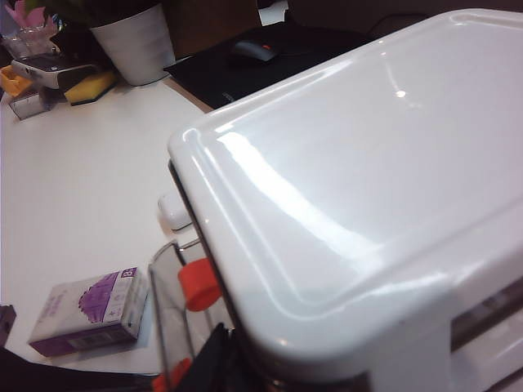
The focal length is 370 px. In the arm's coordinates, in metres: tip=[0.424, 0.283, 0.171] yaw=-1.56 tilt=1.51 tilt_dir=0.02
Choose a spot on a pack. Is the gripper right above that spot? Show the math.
Pack: at (91, 312)
Spot straight below the gripper: (231, 339)
Offset right in the picture ~ -0.148 m
Offset up in the picture ~ 0.114 m
Picture right, in the arm's axes = (cos(yaw), sin(yaw)) = (cos(-1.56), sin(-1.56)) = (0.011, -1.000)
Picture up, in the arm's axes = (-sin(yaw), cos(yaw)) = (1.000, 0.011)
Move = offset right * picture right + offset up * picture up = -0.148 * (0.011, -1.000) + 0.114 * (1.000, 0.011) = (0.112, 0.149) m
Target = tip + move = (0.424, 0.283) + (0.112, 0.149) = (0.536, 0.432) m
Length of the move = sqrt(0.112**2 + 0.149**2) = 0.186 m
Lined up (within 0.02 m)? 0.186 >= 0.02, so no
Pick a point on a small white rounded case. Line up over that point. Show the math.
Small white rounded case: at (173, 211)
Spot straight below the gripper: (231, 339)
Offset right in the picture ~ -0.114 m
Offset up in the picture ~ 0.230 m
Picture right, in the arm's axes = (cos(yaw), sin(yaw)) = (cos(-1.56), sin(-1.56)) = (0.011, -1.000)
Picture up, in the arm's axes = (-sin(yaw), cos(yaw)) = (1.000, 0.011)
Move = offset right * picture right + offset up * picture up = -0.114 * (0.011, -1.000) + 0.230 * (1.000, 0.011) = (0.229, 0.117) m
Target = tip + move = (0.424, 0.283) + (0.229, 0.117) = (0.653, 0.400) m
Length of the move = sqrt(0.229**2 + 0.117**2) = 0.257 m
Lined up to begin with (within 0.02 m)? 0.257 >= 0.02, so no
